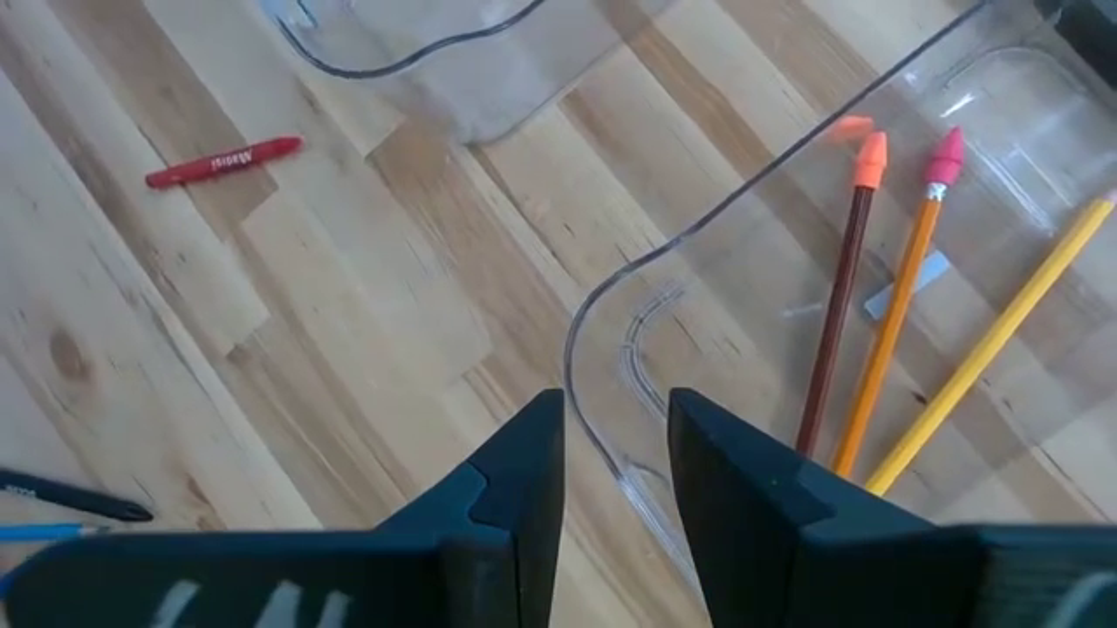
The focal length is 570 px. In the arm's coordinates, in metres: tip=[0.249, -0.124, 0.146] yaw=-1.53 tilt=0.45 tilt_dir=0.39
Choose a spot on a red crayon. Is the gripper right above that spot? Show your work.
Red crayon: at (212, 166)
Going straight down, the gripper lands at: (649, 376)
Gap right in the image ≈ -0.228 m
Gap up in the image ≈ 0.109 m
Image right, in the arm's axes = (cos(yaw), sin(yaw)) = (cos(-1.53), sin(-1.53)) = (0.041, -0.999)
Image up, in the arm's axes = (-sin(yaw), cos(yaw)) = (0.999, 0.041)
Move = gap right * image right + gap up * image up = -0.228 * (0.041, -0.999) + 0.109 * (0.999, 0.041) = (0.100, 0.232) m
Goal = tip + move = (0.249, -0.124) + (0.100, 0.232) = (0.349, 0.108) m
Length of the move = sqrt(0.100^2 + 0.232^2) = 0.253 m
Lined up (within 0.02 m)? 0.253 >= 0.02, so no
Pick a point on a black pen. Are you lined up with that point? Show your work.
Black pen: at (25, 485)
Going straight down, the gripper lands at: (649, 376)
Gap right in the image ≈ -0.335 m
Gap up in the image ≈ -0.061 m
Image right, in the arm's axes = (cos(yaw), sin(yaw)) = (cos(-1.53), sin(-1.53)) = (0.041, -0.999)
Image up, in the arm's axes = (-sin(yaw), cos(yaw)) = (0.999, 0.041)
Move = gap right * image right + gap up * image up = -0.335 * (0.041, -0.999) + (-0.061) * (0.999, 0.041) = (-0.075, 0.332) m
Goal = tip + move = (0.249, -0.124) + (-0.075, 0.332) = (0.174, 0.208) m
Length of the move = sqrt((-0.075)^2 + 0.332^2) = 0.340 m
Lined up (within 0.02 m)? 0.340 >= 0.02, so no
